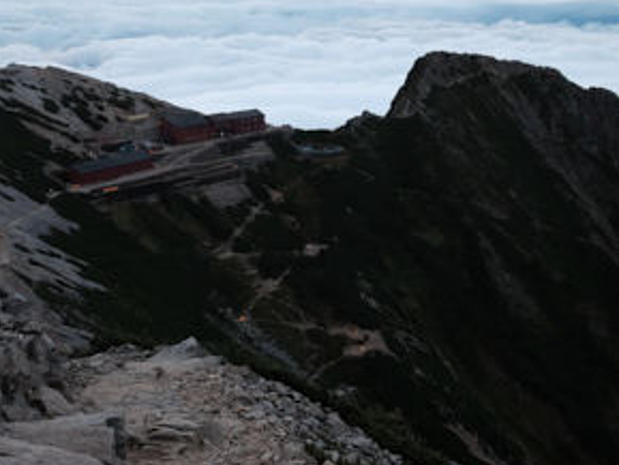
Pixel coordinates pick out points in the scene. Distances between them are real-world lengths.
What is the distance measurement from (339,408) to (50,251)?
144ft

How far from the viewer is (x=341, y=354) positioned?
231 feet

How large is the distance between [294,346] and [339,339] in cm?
420

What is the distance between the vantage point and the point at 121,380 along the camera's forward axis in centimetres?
3058

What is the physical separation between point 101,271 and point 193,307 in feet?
26.5

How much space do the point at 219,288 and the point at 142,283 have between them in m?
7.69

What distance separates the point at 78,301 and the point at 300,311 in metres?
22.0

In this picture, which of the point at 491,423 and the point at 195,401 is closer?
the point at 195,401

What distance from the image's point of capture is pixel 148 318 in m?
63.8

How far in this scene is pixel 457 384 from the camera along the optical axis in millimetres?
74465

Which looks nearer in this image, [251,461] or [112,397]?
[251,461]

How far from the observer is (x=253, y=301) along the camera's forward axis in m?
77.6

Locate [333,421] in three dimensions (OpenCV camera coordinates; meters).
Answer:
(0.95, 7.10, 32.14)

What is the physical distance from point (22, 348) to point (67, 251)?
51.3 m

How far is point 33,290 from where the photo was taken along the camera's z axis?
58.2 metres

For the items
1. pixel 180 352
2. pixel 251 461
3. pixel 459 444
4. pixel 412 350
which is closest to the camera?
pixel 251 461

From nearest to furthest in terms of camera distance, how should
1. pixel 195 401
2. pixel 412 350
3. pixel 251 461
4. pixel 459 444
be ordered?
1. pixel 251 461
2. pixel 195 401
3. pixel 459 444
4. pixel 412 350

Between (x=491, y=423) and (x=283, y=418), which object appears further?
(x=491, y=423)

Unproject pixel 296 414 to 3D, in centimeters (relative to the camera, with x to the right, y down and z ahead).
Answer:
(-38, 642, 3025)

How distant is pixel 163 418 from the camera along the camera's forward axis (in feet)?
80.4

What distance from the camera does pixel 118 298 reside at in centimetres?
6547

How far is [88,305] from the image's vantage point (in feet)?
199

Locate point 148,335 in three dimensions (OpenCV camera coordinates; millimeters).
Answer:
(-10592, 6939, 58820)
